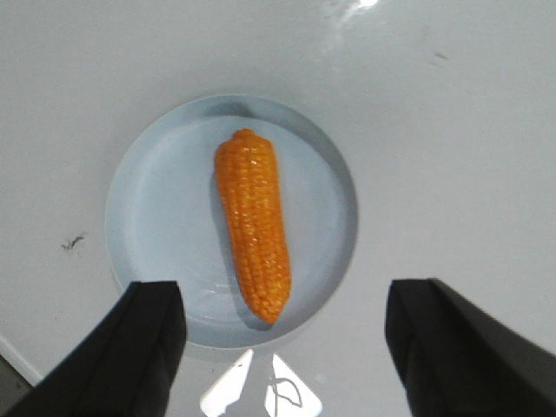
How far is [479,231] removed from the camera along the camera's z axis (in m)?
0.326

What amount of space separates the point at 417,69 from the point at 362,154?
77mm

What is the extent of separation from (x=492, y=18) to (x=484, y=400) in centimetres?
33.2

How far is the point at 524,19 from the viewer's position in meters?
0.328

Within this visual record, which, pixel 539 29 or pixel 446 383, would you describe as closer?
pixel 446 383

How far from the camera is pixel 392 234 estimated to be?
0.325m

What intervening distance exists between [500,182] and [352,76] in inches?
5.45

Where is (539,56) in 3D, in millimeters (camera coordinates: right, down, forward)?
(200, -108, 328)

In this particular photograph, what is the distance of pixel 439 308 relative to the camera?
97mm

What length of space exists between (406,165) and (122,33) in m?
0.237

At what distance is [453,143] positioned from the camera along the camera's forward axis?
0.327m

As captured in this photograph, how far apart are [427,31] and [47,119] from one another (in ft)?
0.971

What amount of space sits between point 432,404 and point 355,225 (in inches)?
9.13

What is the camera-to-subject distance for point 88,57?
327 mm

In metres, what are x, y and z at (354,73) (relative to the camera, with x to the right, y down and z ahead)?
(0.061, -0.095, 0.327)

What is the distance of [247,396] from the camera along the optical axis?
323 mm

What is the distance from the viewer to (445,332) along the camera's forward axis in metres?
0.090

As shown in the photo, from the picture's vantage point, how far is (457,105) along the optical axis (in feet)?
1.073

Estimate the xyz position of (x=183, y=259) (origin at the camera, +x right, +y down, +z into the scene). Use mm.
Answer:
(-69, 46, 324)

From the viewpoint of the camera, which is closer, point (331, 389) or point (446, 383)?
point (446, 383)
